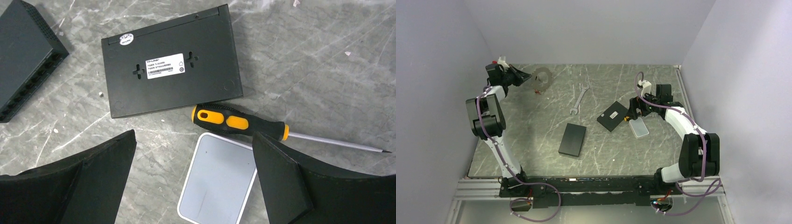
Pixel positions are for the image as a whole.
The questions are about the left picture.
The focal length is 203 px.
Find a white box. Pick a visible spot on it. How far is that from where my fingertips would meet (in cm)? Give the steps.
Where the fingertips would meet: pixel (193, 136), depth ≈ 14.9 cm
White box: pixel (219, 179), depth ≈ 21.9 cm
Ahead = object depth − fingertip depth = 21.9 − 14.9 = 7.0 cm
Right of the fingertips ≈ 2.5 cm
Down from the fingertips ≈ 5.5 cm
Straight-line distance = √(ahead² + right² + down²) = √(7.0² + 2.5² + 5.5²) = 9.2 cm
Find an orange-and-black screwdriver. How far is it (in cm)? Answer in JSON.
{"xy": [238, 122], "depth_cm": 20.9}
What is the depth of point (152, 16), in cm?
25.8
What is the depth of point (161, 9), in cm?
25.6
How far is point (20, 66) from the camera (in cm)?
27.9
